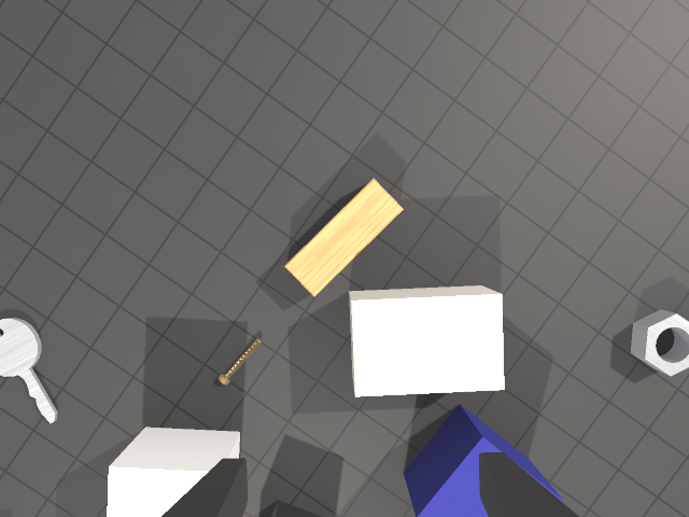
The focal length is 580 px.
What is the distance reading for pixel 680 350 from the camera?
276 millimetres

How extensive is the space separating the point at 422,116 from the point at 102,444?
8.68 inches

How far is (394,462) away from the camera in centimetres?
28.4

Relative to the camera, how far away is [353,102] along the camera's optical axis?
10.75 inches

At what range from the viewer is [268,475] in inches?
11.14

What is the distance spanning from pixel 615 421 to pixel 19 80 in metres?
0.329

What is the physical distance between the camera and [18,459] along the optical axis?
0.280m

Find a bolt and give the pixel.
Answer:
(238, 363)

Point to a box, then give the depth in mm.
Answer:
(426, 340), 245 mm

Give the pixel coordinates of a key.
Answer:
[23, 360]

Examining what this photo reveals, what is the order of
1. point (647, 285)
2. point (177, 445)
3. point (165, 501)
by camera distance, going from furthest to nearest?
point (647, 285) → point (177, 445) → point (165, 501)

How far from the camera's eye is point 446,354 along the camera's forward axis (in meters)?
0.245

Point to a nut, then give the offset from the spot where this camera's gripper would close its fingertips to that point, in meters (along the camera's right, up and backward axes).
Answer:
(648,336), offset (0.137, 0.016, -0.131)

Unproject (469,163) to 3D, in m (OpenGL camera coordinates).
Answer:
(0.060, 0.046, -0.276)

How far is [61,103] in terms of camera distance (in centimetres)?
27.0

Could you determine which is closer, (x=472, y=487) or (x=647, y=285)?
(x=472, y=487)

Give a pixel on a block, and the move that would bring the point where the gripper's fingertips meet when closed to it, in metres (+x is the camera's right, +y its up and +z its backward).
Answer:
(343, 237), offset (-0.005, 0.061, -0.120)

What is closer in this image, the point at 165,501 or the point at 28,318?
the point at 165,501

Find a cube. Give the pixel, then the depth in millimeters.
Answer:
(457, 467), 240 millimeters

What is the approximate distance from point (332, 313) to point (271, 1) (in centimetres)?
15.0

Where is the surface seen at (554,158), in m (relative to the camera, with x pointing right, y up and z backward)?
(0.101, 0.048, -0.276)

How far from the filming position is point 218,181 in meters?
0.274

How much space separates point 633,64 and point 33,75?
11.12 inches
